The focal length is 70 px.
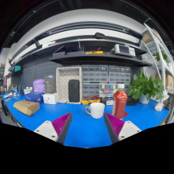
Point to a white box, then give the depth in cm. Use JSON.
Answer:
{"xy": [50, 99], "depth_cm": 59.7}

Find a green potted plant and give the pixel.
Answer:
(145, 87)

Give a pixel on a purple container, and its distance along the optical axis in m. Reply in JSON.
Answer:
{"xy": [39, 86], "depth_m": 0.647}

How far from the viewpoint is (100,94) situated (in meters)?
0.653

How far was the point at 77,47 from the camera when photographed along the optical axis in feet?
2.242

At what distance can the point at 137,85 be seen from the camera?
54.5 cm

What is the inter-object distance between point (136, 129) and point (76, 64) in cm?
88.9

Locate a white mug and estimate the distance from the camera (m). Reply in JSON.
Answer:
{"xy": [96, 110], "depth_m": 0.366}

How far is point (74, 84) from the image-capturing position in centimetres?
62.6

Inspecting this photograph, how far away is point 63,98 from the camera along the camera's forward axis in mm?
731

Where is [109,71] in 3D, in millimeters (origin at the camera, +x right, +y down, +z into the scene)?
(228, -155, 677)

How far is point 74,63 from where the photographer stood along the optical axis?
0.844 meters

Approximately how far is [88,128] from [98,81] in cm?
49.9

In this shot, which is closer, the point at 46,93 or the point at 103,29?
the point at 46,93

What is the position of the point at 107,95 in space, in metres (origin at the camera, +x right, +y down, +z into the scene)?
(0.202, 0.086, 0.659)

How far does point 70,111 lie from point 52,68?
2.326 ft

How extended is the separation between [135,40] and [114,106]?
1.224m

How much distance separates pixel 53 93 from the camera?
2.190 feet

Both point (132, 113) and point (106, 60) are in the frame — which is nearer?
point (132, 113)

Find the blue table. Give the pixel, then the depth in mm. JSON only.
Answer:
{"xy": [85, 130], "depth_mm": 278}

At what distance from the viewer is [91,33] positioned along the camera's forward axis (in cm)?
75.3

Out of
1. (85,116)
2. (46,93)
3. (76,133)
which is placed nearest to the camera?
(76,133)

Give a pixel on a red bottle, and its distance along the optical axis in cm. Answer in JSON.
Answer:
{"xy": [119, 103], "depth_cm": 25.2}
